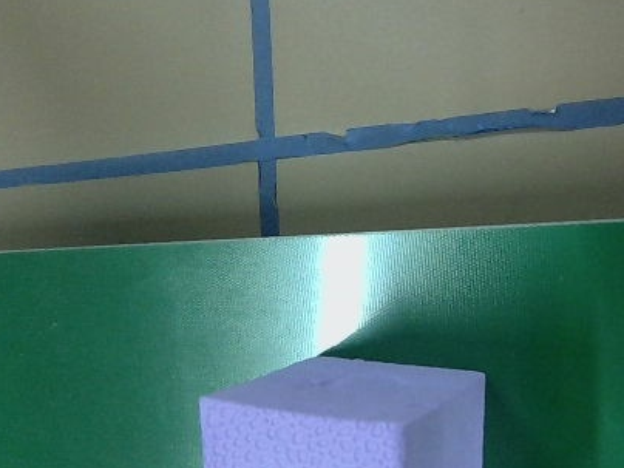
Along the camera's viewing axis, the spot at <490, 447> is 212mm out.
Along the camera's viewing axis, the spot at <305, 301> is 246mm out.
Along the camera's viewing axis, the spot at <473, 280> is 215mm out.
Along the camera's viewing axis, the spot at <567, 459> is 200mm out.
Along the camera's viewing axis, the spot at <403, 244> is 227mm out.
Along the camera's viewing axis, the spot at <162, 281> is 278mm out.
